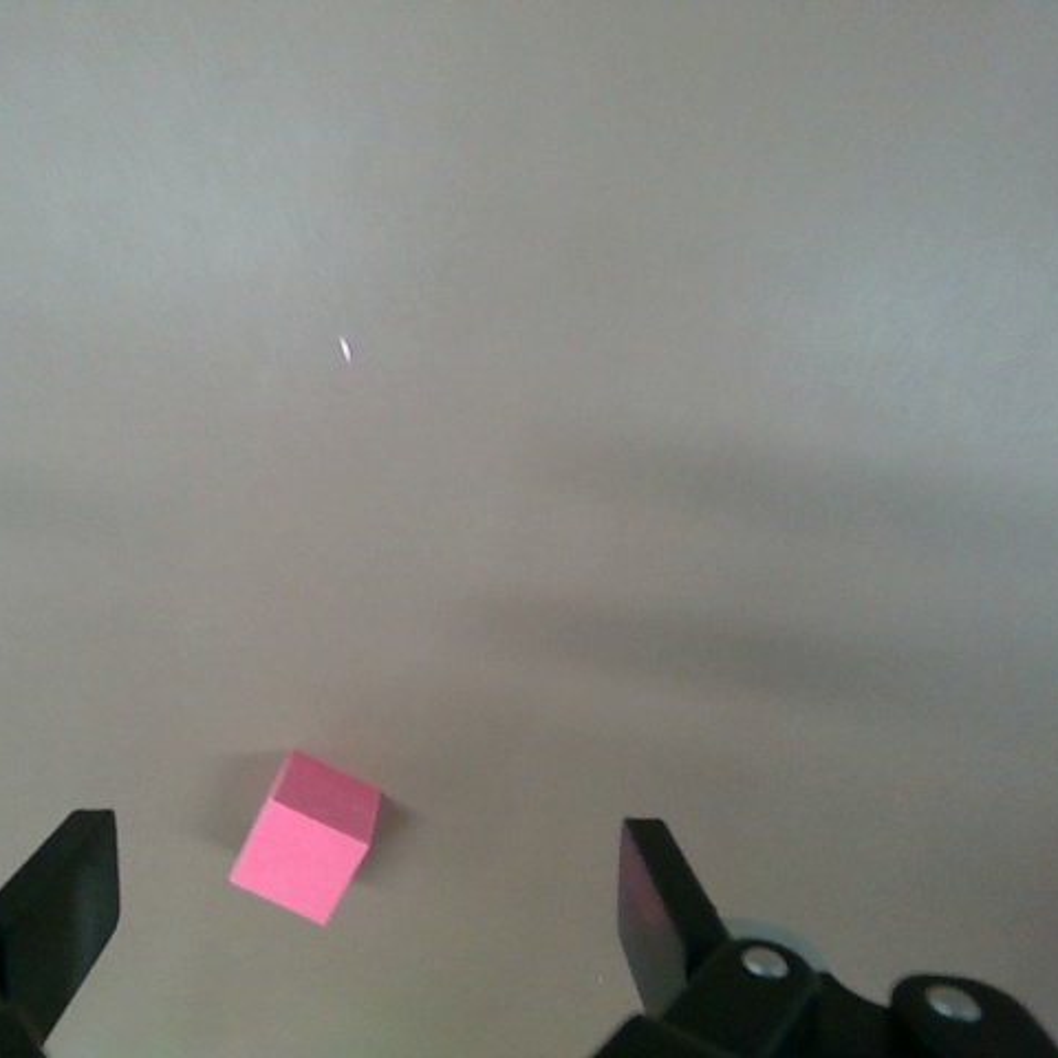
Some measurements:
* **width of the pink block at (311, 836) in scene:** 62 mm
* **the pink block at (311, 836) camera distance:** 474 mm
